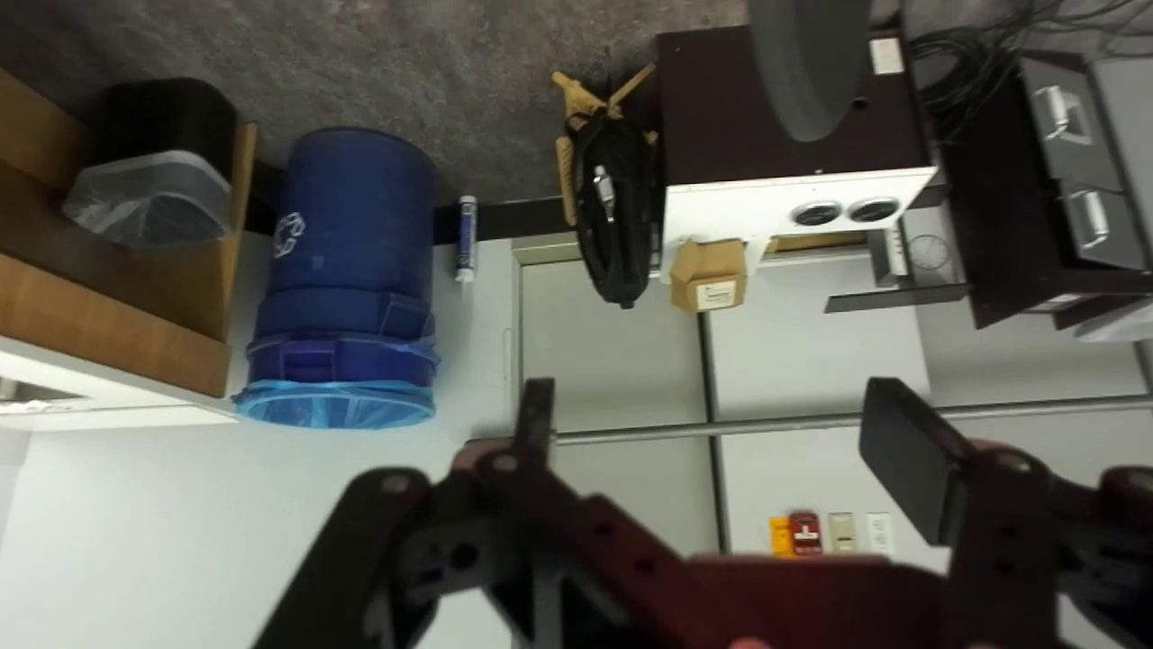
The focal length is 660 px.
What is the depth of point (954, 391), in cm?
223.1
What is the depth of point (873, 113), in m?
1.694
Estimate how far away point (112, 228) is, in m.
1.820
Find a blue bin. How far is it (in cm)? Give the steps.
Location: (351, 271)
Opposite edges: (332, 428), (354, 127)
Span in pixels = sqrt((354 - 332)^2 + (428 - 127)^2) = 302 px
Actual span: about 103.0 cm
Depth = focal length * actual span / span in pixels = 660 * 103.0 / 302 = 225.1 cm
